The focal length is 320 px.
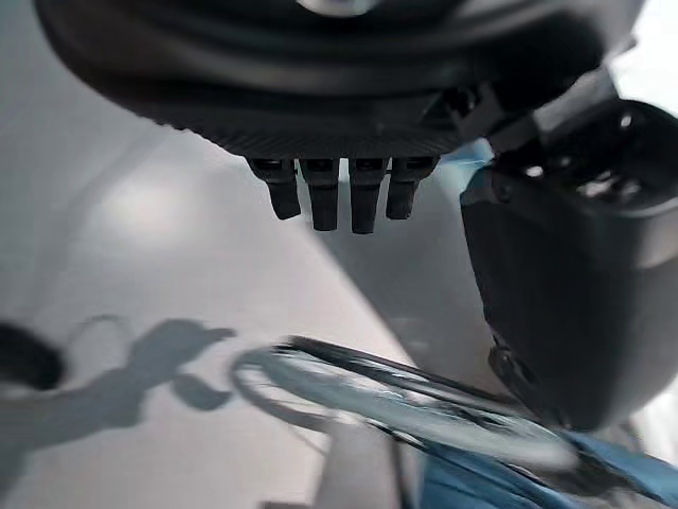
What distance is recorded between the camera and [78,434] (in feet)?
1.69

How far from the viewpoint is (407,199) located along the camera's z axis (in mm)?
146

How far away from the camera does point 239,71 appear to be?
0.150 ft

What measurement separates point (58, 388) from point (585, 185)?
28.17 inches

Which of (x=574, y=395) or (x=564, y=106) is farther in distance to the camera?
(x=574, y=395)

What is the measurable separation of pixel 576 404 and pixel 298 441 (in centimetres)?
75.3

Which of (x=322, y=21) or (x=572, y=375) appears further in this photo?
(x=572, y=375)

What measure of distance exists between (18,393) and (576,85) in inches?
29.00

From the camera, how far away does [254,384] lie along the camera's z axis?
0.67 m

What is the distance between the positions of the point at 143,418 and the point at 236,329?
0.699 ft

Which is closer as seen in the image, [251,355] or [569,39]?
[569,39]

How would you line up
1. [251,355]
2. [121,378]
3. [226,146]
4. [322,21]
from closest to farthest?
[322,21] → [226,146] → [121,378] → [251,355]

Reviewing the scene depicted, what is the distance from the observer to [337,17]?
43 mm

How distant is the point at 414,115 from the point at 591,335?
0.06 metres

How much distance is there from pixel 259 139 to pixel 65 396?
2.223 feet

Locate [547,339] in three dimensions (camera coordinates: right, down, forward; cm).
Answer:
(4.4, 1.7, 7.4)

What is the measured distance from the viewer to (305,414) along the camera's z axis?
728 millimetres

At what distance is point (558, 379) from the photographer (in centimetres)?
7.7

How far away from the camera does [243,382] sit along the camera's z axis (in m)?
0.66

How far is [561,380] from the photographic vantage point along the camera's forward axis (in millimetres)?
77

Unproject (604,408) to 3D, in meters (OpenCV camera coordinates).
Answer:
(0.058, 0.034, 0.075)

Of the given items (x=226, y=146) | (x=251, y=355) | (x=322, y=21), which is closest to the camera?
(x=322, y=21)

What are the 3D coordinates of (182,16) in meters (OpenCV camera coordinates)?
(-0.023, -0.032, 0.042)
